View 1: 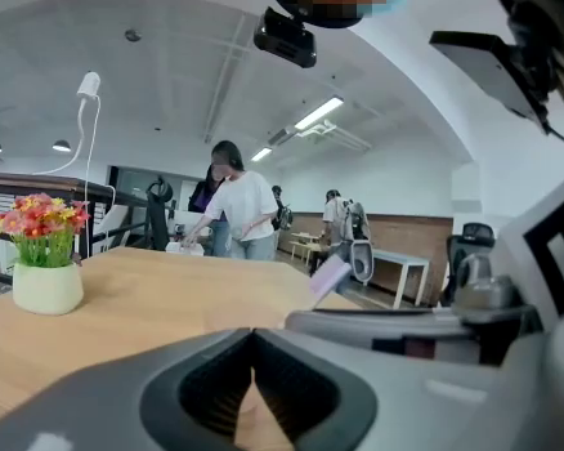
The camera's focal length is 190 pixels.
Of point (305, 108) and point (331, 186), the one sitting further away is point (331, 186).
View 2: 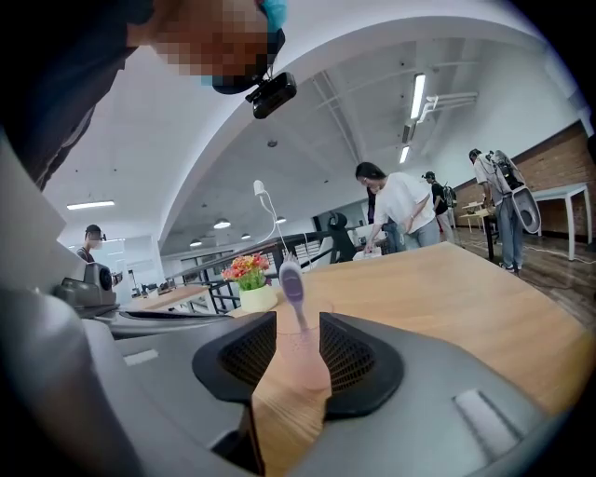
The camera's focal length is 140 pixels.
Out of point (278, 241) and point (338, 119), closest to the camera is point (278, 241).
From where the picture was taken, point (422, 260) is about 0.45 m away.
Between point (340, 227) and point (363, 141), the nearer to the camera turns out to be point (340, 227).
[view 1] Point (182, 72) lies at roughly 2.71 m from the camera.
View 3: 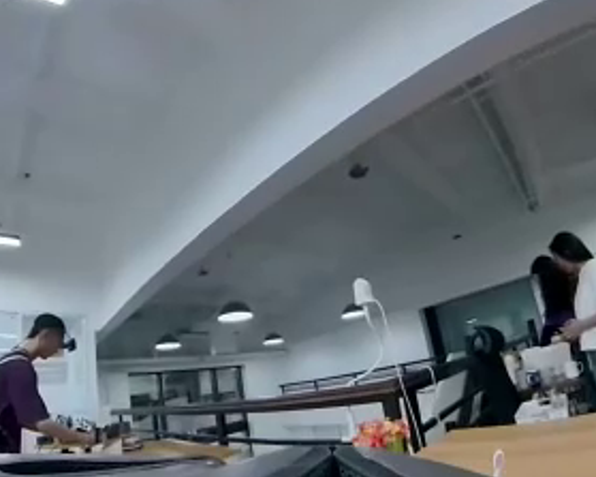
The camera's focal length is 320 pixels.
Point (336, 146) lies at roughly 1.62 m from the camera.
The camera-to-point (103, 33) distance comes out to 2.16 m.
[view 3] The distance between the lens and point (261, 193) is 1.94 m.
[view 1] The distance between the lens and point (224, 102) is 3.45 m.
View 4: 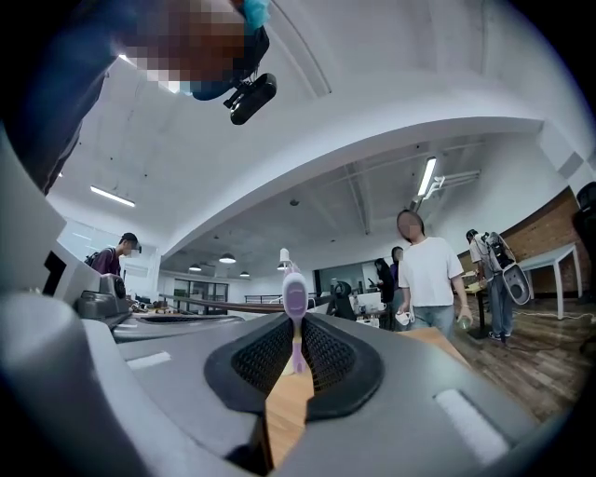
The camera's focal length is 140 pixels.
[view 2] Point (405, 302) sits 0.25 m from the camera.
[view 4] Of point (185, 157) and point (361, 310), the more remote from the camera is point (185, 157).
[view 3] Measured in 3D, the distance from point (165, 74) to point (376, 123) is 2.05 m.
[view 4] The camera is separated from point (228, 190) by 1.88 m.
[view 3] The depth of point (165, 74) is 2.58 m.
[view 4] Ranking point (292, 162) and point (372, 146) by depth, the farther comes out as point (292, 162).
